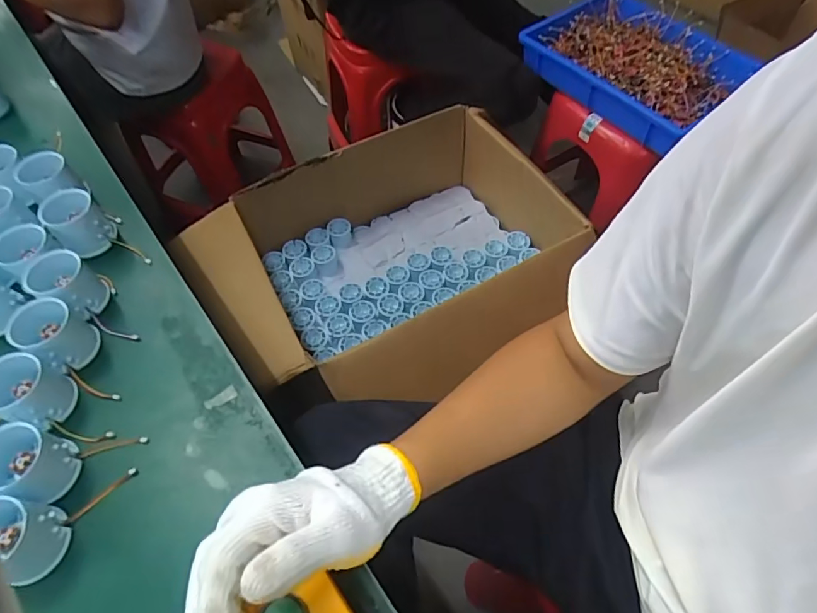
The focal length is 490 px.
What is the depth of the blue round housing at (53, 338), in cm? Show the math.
Edges: (10, 317), (100, 348)
Real size ≈ 8.8 cm
Size in pixels = √((100 - 10)² + (348 - 317)²) = 95 px
Depth = focal length · real size / size in pixels = 490 · 8.8 / 95 = 45.4 cm
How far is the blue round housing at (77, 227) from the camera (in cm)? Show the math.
Edges: (51, 193), (106, 251)
Real size ≈ 8.5 cm
Size in pixels = √((106 - 51)² + (251 - 193)²) = 80 px
Depth = focal length · real size / size in pixels = 490 · 8.5 / 80 = 52.1 cm
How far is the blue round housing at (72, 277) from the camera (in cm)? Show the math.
Edges: (26, 267), (112, 296)
Real size ≈ 8.9 cm
Size in pixels = √((112 - 26)² + (296 - 267)²) = 91 px
Depth = focal length · real size / size in pixels = 490 · 8.9 / 91 = 47.9 cm
